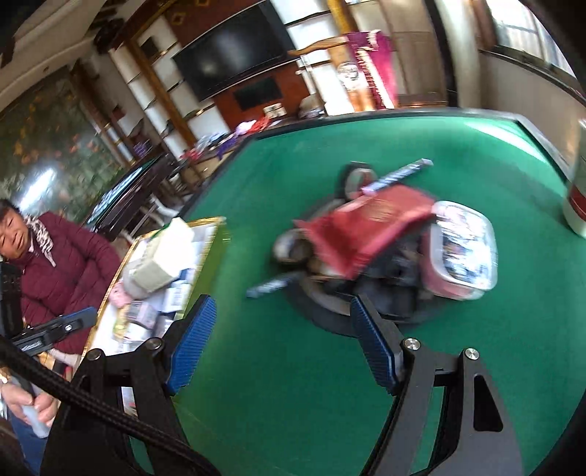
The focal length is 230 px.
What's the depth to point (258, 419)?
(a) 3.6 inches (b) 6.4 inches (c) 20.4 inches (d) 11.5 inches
(b)
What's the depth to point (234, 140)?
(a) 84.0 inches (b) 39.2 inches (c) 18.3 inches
(a)
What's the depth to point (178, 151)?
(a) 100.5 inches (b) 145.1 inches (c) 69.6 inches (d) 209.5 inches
(a)
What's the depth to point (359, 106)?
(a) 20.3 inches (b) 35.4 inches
(b)
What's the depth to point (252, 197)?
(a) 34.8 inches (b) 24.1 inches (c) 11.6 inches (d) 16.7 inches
(d)
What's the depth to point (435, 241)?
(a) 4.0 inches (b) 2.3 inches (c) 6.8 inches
(c)
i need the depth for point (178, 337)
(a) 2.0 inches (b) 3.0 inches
(b)
